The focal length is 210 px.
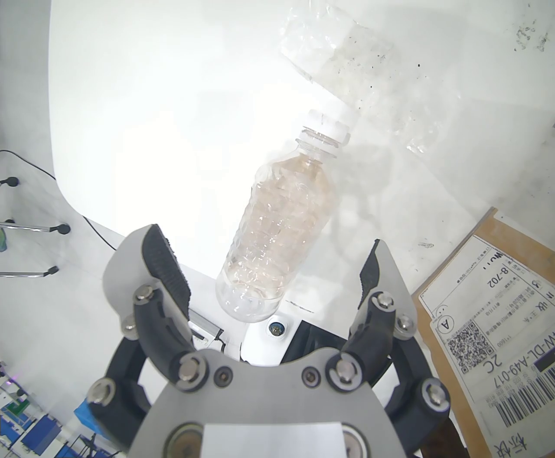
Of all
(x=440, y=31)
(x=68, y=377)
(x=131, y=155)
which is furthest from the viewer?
(x=68, y=377)

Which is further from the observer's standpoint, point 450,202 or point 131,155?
point 131,155

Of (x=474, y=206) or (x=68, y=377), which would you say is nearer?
(x=474, y=206)

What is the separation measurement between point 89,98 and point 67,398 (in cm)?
308.6

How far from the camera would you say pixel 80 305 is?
4.696 ft

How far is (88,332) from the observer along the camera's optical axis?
1509 millimetres

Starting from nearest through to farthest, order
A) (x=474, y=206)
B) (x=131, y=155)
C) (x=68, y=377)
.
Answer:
(x=474, y=206) < (x=131, y=155) < (x=68, y=377)

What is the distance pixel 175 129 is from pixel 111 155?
0.304 ft

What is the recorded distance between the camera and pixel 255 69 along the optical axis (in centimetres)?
16.0

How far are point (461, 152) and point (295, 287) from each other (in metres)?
0.194

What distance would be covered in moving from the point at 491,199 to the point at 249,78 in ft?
0.727

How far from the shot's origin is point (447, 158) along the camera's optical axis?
0.508 ft

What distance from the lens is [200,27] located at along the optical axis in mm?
156

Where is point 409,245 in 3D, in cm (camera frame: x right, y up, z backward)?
(13.0, -1.4, -19.0)

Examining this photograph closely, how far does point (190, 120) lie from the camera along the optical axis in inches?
7.44

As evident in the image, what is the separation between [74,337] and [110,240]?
115.3cm

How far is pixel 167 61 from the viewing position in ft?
0.565

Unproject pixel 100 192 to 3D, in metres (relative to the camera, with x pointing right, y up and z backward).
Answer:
(-0.212, 0.048, -0.250)

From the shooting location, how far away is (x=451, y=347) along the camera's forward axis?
0.140 m

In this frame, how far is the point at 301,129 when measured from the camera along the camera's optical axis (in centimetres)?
17.2

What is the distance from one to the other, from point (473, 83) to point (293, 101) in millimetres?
129

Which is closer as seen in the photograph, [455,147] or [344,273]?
[455,147]

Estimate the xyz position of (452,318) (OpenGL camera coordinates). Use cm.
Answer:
(13.9, -6.7, -14.9)
